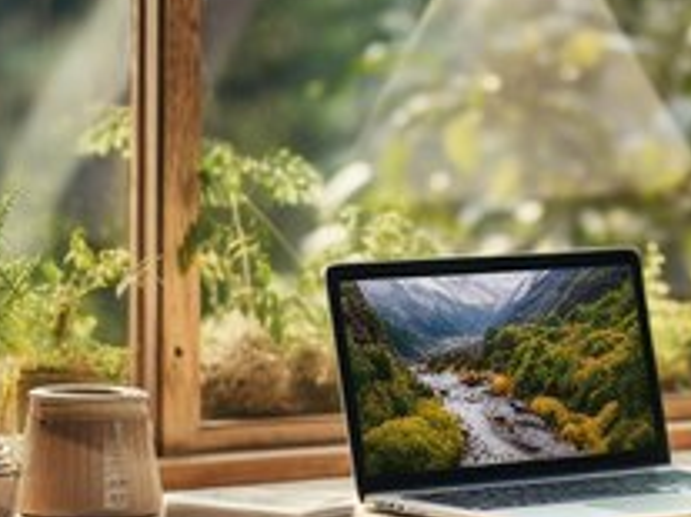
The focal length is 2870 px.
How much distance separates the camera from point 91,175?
338 centimetres

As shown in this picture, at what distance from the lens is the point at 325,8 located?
353 centimetres

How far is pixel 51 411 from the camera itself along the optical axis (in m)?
2.95

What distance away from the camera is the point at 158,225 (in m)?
3.37

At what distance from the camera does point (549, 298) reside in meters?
3.23

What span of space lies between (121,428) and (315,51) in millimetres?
738

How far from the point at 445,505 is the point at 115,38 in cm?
74

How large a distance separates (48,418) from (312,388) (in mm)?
639

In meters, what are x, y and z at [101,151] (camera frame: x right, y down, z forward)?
(-0.28, -0.12, 3.38)

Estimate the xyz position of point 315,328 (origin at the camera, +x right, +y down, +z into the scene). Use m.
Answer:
(-0.04, 0.09, 3.54)

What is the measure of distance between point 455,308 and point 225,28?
0.51 metres

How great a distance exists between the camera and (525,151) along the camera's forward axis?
3732mm

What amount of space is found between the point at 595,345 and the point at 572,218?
0.55 m

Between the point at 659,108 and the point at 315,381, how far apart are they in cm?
65

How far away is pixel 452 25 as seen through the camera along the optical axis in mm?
3640

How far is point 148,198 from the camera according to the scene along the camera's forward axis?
11.1 feet

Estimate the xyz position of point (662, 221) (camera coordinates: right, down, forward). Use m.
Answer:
(0.42, -0.05, 3.84)

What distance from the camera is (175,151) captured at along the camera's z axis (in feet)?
11.1
